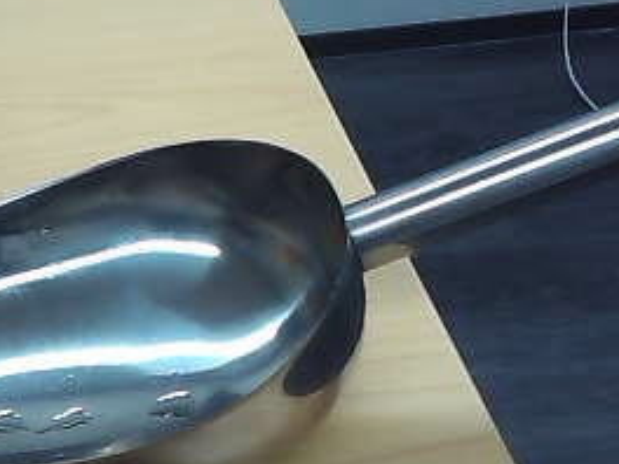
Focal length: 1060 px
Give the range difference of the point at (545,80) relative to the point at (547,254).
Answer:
43cm
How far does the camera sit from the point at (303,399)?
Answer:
27cm
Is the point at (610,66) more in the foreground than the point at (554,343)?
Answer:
nope
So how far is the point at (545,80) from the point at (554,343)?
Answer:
74cm
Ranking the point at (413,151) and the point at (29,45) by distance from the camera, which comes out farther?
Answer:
the point at (413,151)
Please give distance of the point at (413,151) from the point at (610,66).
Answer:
49cm
